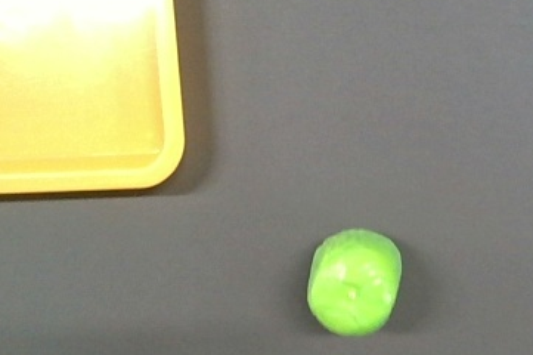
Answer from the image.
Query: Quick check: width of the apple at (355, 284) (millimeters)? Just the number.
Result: 63
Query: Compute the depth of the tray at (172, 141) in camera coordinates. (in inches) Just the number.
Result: 16.5
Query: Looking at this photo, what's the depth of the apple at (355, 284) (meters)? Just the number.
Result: 0.383
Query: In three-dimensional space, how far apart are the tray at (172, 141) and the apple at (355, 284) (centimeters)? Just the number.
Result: 17.1
